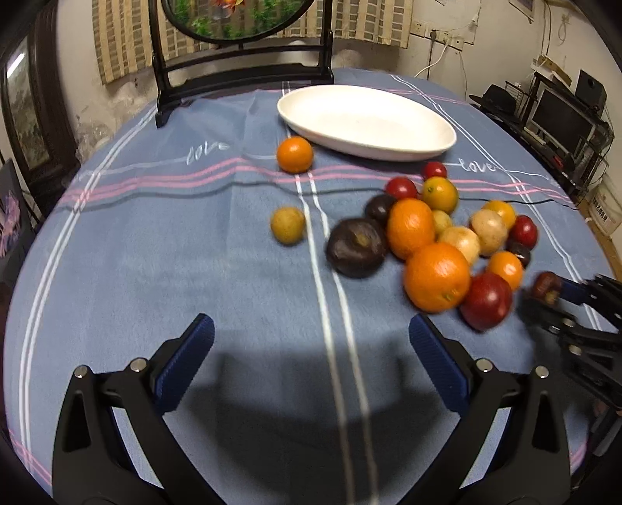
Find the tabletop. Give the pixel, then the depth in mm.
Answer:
(233, 291), 153 mm

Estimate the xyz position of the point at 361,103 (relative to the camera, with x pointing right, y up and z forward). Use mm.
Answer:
(89, 249, 355)

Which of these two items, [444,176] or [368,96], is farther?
[368,96]

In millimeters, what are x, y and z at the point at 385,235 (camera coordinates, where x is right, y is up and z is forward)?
(53, 8, 163)

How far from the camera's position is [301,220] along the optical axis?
173mm

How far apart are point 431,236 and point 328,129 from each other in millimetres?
215

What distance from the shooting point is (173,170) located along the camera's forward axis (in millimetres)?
240

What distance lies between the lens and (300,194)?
217 mm

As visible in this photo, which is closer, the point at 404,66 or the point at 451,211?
the point at 451,211

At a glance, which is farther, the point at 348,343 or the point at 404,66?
the point at 404,66

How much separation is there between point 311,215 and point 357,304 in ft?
0.274

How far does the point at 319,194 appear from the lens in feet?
0.715

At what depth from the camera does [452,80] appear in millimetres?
894

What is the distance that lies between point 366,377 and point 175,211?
209mm

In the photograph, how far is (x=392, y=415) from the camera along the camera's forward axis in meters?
0.106

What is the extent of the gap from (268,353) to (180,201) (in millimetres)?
167

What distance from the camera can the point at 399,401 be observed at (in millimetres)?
110

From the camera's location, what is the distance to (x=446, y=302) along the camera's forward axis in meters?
0.129
